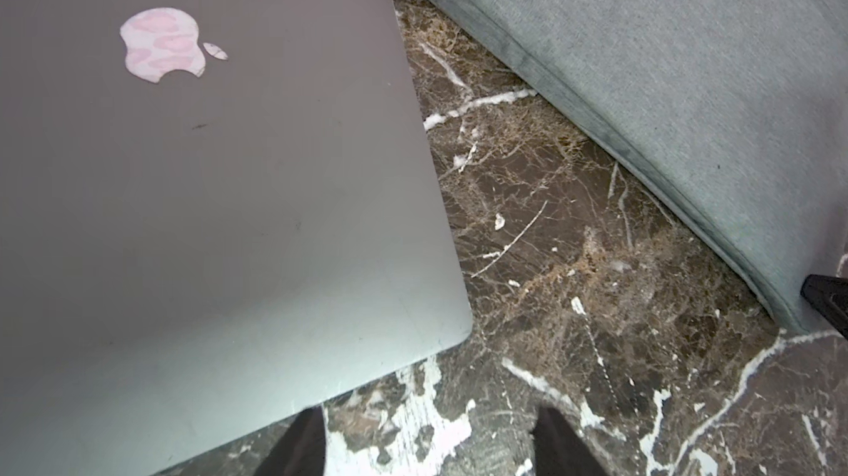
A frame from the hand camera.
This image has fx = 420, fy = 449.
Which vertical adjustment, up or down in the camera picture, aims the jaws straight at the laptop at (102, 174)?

Camera frame says up.

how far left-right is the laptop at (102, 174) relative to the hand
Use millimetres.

About 124 mm to the left, I think.

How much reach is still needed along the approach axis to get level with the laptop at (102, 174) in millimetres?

About 83 mm along the axis.

